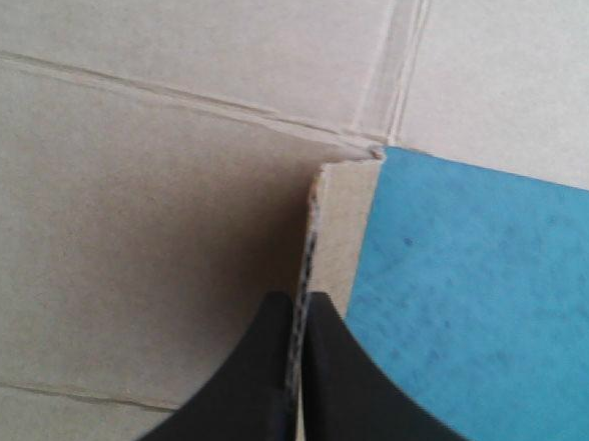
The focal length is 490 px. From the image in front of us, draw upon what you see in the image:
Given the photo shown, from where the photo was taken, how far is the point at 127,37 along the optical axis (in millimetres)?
137

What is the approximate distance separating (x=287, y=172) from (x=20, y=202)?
7.9cm

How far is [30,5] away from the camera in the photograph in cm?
13.3

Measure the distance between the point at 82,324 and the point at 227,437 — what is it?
10.8cm

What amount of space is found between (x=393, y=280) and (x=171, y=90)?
0.09 metres

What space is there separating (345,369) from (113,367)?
0.337 feet

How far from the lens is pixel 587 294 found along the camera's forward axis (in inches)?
6.75

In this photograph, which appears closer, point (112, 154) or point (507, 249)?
point (112, 154)

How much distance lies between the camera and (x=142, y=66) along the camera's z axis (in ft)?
0.46

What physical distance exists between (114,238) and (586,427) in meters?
0.18

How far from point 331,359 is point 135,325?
0.296ft

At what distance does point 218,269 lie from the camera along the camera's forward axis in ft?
0.51

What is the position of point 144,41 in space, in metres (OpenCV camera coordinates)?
(-0.042, -0.051, 0.138)

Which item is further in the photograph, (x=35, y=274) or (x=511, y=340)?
(x=511, y=340)

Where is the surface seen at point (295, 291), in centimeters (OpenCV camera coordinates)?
(0.0, 2.3, 16.1)

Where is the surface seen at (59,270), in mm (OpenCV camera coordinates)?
(-71, 15, 151)

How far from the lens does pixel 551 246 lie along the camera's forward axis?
0.544 ft

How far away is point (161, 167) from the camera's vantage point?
0.15 metres

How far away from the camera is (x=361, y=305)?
165 millimetres

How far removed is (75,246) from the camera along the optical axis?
0.15m
